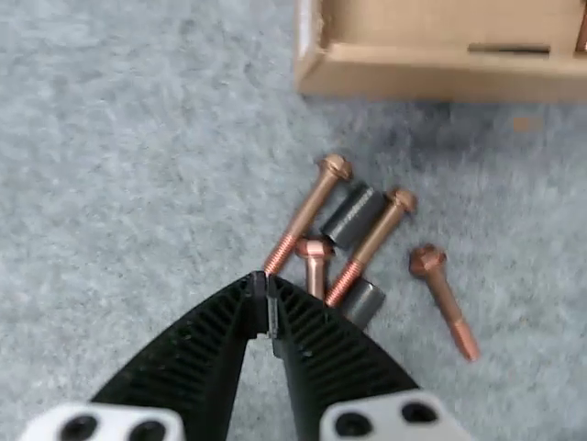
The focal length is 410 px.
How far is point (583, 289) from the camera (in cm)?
24.1
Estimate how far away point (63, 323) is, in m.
0.210
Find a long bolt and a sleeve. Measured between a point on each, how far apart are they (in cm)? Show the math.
Long bolt: at (308, 214), depth ≈ 21.1 cm
Sleeve: at (351, 213), depth ≈ 20.9 cm
Gap in the image plane ≈ 2.2 cm
Depth gap = 21.1 - 20.9 = 0.2 cm
Total distance = √(gap in the image plane² + depth gap²) = √(2.2² + 0.2²) = 2.2 cm
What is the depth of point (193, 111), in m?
0.205
